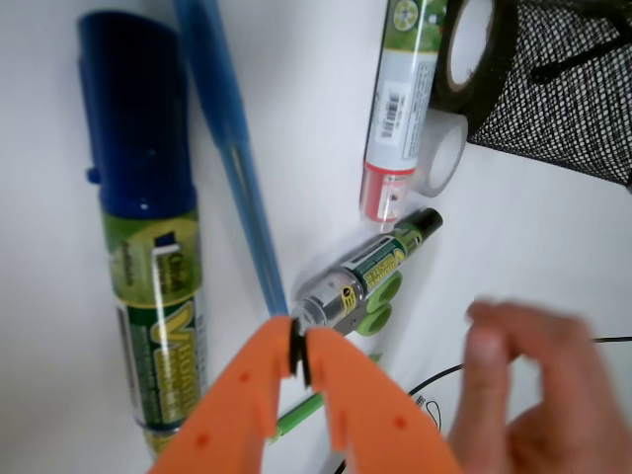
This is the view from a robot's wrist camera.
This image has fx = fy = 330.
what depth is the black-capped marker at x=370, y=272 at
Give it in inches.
Roughly 6.7 in
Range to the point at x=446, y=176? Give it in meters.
Roughly 0.194 m
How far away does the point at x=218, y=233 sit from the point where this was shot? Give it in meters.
Roughly 0.106 m
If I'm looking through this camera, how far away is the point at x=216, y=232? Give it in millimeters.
Roughly 105 mm
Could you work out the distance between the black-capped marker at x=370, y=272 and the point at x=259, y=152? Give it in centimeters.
Roughly 8.8 cm
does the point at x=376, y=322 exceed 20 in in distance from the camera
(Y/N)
N
